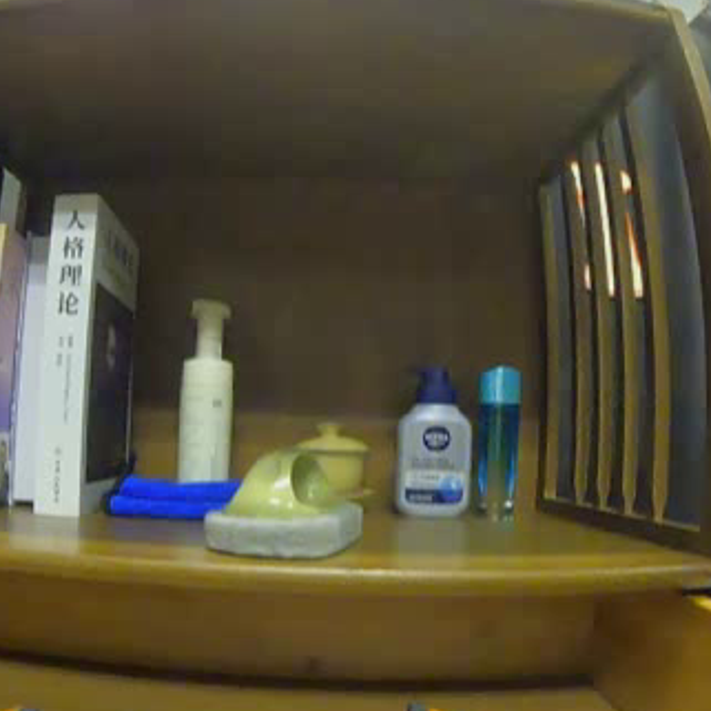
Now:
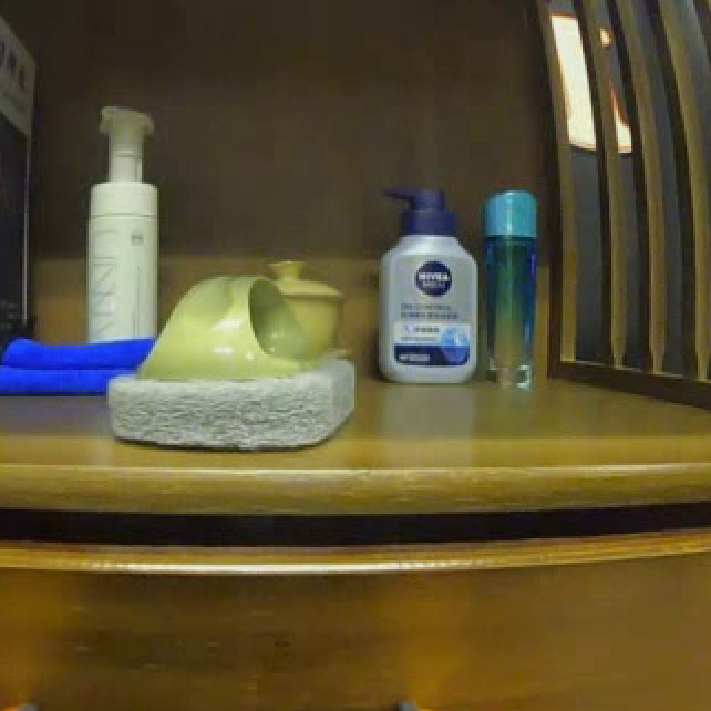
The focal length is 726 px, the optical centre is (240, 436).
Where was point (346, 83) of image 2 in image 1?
[399, 255]
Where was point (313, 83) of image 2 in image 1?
[370, 255]
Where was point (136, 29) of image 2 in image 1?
[218, 202]
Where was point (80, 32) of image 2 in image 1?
[173, 217]
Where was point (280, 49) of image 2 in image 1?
[342, 224]
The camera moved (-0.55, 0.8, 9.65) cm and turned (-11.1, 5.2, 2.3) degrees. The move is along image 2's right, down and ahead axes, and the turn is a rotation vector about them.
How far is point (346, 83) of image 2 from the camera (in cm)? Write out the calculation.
In image 1: (399, 255)
Lens distortion: too large to triangulate
Depth ≈ 56.0 cm
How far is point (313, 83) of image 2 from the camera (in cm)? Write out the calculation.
In image 1: (370, 255)
Lens distortion: too large to triangulate
Depth ≈ 56.1 cm
